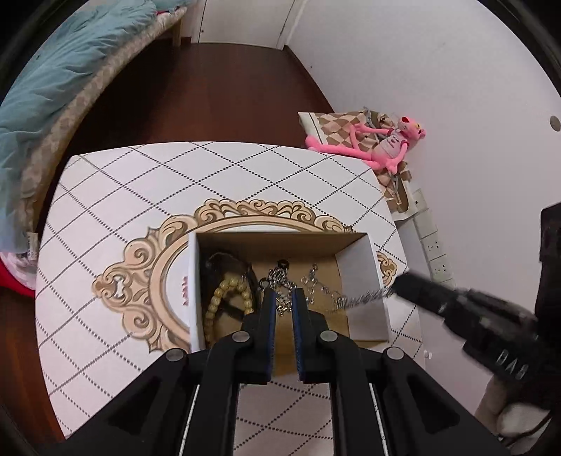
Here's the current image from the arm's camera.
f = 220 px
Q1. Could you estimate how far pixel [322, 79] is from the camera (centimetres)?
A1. 115.7

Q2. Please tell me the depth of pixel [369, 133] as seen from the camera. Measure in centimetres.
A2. 77.4

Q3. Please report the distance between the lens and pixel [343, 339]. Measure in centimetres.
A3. 7.8

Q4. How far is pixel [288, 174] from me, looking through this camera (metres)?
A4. 0.310

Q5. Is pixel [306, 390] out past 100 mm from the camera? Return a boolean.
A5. True

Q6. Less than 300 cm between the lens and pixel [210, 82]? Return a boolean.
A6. True

